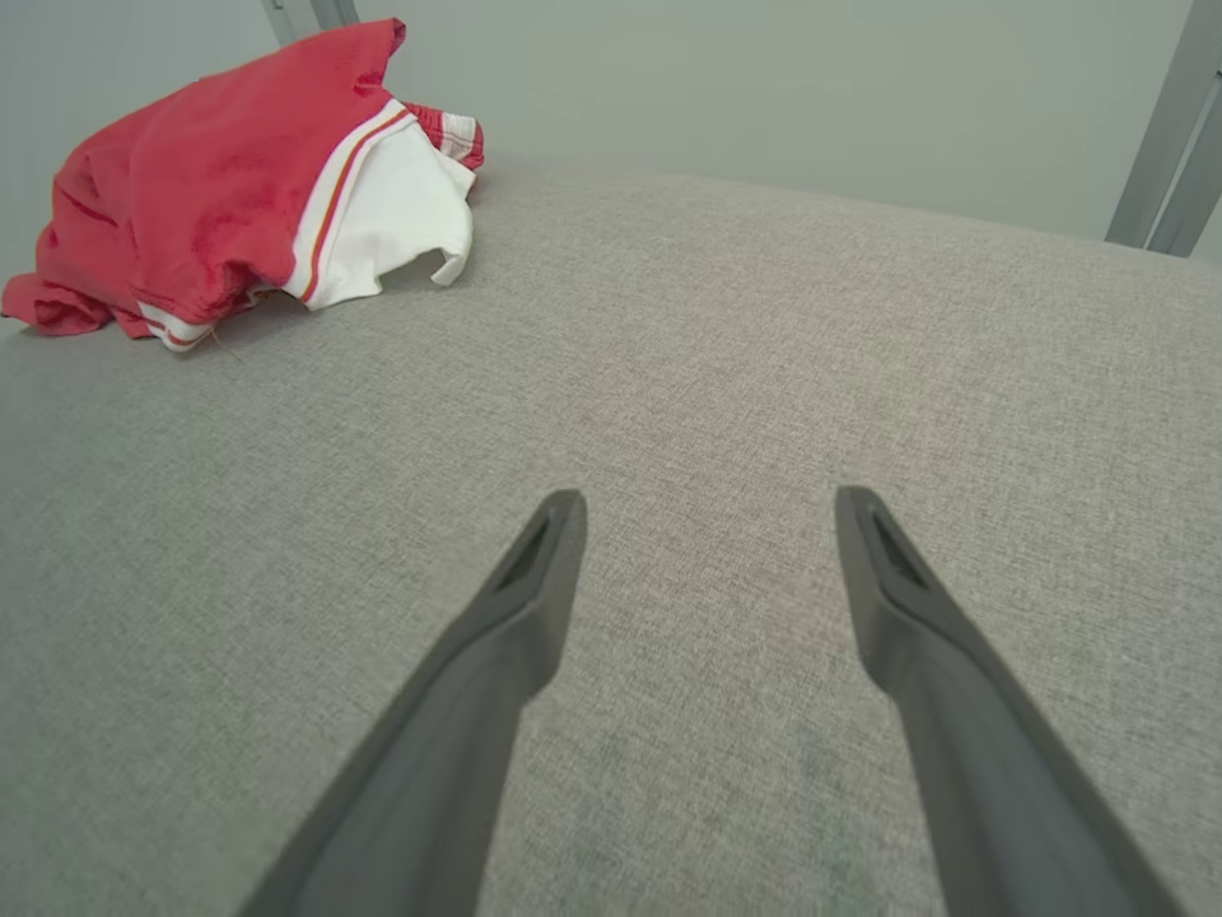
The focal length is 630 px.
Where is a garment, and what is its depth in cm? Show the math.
Pixel: (276, 182)
Opposite edges: (37, 245), (481, 133)
Span in the image = √((481 − 37)² + (245 − 133)²) = 458 px
Real span ≈ 25.5 cm
Distance = focal length × real span / span in the image = 630 × 25.5 / 458 = 35.1 cm
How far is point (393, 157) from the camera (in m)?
0.35
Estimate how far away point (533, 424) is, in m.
0.23
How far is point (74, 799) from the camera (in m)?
0.17
